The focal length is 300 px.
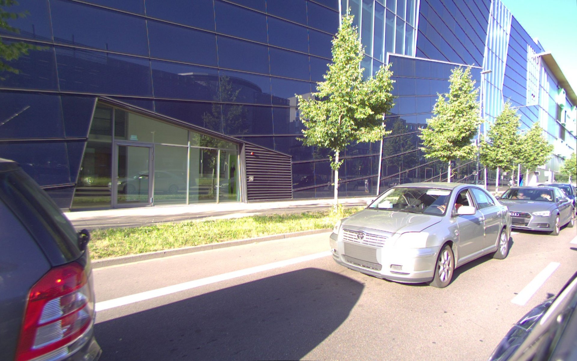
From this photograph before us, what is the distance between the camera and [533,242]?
291 inches

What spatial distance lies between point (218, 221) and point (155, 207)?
3534 millimetres

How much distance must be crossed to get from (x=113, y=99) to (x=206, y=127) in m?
3.33

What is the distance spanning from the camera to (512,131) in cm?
2243

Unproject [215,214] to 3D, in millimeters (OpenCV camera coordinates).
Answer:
(-2292, 1182, 9894)

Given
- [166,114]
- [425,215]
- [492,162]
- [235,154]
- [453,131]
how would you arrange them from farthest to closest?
[492,162] > [453,131] > [235,154] > [166,114] > [425,215]

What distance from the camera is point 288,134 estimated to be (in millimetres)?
14807

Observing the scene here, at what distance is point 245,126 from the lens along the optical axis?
43.1 ft

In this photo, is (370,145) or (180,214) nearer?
(180,214)

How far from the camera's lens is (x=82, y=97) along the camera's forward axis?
30.7ft

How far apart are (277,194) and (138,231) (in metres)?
8.25

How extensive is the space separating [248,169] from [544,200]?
1050cm

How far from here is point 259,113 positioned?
45.0 feet

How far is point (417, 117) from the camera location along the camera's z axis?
23540 mm

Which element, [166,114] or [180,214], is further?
[166,114]

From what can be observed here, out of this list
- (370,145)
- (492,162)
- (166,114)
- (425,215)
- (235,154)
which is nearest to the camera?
(425,215)

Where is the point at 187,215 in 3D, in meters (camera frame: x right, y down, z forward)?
(-3.04, 1.16, 9.30)

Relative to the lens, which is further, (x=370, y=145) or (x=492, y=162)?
(x=492, y=162)

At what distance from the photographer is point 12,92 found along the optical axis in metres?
8.30

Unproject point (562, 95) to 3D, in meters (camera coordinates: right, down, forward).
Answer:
(61.32, -17.34, 65.87)

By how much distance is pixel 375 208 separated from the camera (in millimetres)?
5155

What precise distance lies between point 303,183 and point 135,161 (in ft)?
26.0

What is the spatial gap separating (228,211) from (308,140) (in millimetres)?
4075
